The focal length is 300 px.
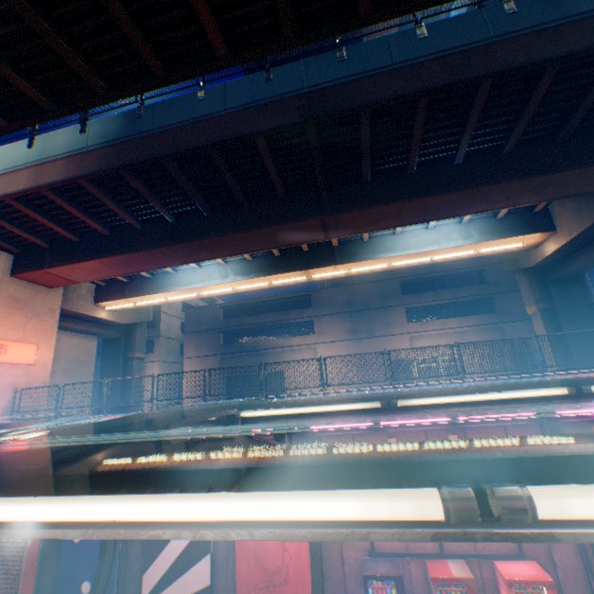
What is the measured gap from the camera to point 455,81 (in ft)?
29.0

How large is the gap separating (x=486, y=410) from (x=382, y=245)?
11.9m

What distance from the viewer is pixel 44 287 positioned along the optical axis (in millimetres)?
16902

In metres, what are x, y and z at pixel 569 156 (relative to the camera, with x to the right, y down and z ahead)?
(9.85, -5.08, 10.99)

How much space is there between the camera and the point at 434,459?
105cm

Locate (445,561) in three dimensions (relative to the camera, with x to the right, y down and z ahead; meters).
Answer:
(4.38, 7.78, 8.97)

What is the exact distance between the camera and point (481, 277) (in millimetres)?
31640

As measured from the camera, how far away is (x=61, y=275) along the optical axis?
51.5 ft

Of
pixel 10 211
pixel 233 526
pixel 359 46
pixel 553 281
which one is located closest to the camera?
pixel 233 526

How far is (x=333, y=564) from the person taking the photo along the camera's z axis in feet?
32.2

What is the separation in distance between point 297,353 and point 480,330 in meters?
18.4

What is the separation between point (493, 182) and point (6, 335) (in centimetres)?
2265

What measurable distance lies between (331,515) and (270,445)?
225 inches

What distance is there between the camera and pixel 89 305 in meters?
20.0

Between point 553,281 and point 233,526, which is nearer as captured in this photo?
point 233,526

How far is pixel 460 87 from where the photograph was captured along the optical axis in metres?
8.97

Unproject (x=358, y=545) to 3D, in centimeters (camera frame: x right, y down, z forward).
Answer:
(200, 802, 982)

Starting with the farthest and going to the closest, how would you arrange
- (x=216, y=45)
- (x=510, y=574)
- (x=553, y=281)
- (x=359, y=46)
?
(x=553, y=281) > (x=359, y=46) > (x=510, y=574) > (x=216, y=45)

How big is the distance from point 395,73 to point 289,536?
1177cm

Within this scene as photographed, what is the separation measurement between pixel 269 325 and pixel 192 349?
9598 millimetres

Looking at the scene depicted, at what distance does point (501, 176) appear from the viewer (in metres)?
11.3

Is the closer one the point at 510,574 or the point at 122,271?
the point at 510,574
